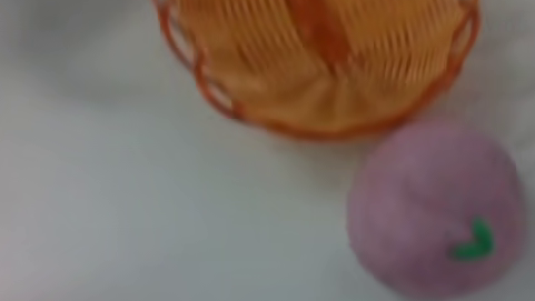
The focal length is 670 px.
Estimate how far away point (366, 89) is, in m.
0.279
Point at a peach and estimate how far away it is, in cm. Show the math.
Location: (437, 208)
Endpoints: (436, 121), (436, 300)
Apparent size = 300 − 121 = 179 px
Actual size ≈ 6.2 cm
Distance from the camera = focal length × actual size ÷ apparent size = 670 × 6.2 ÷ 179 = 23.2 cm
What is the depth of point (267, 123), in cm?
24.9
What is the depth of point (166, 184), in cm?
28.4
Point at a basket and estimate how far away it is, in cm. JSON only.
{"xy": [308, 11], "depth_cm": 29.9}
